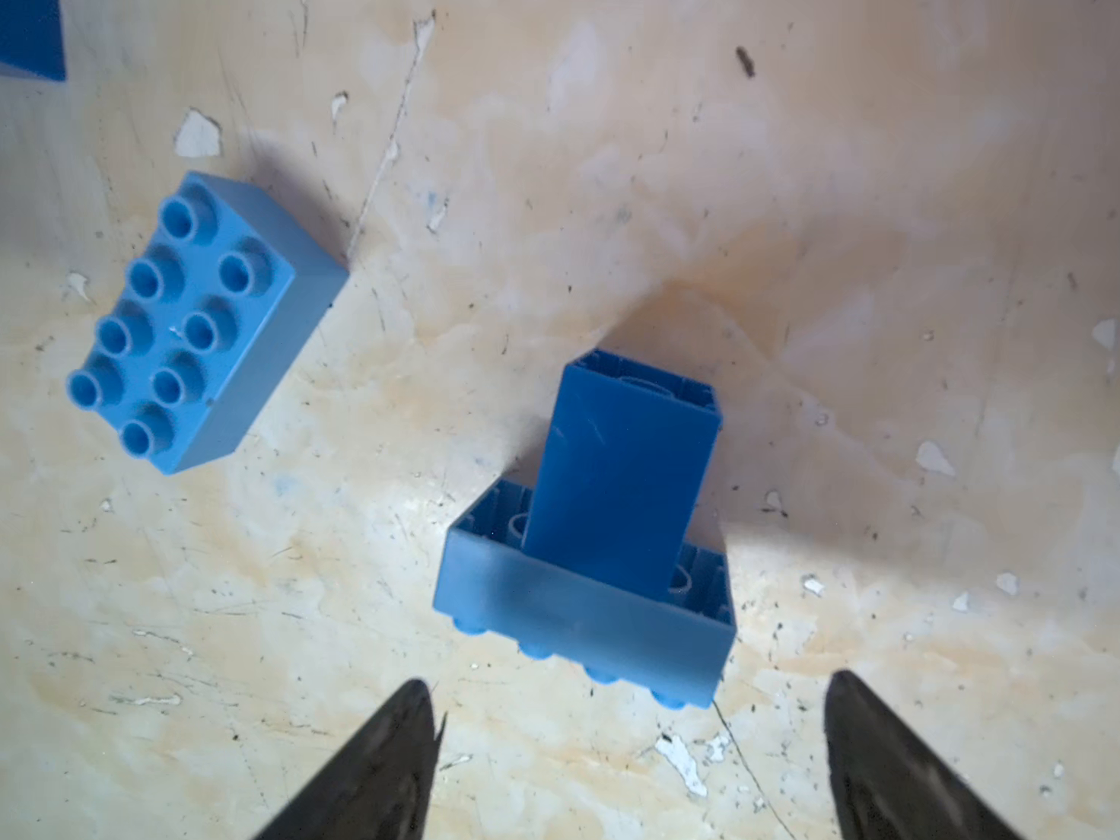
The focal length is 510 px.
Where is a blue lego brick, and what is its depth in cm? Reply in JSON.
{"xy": [235, 282], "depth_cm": 11.4}
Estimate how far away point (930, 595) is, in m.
0.130
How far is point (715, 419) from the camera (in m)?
0.097
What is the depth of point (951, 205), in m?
0.113
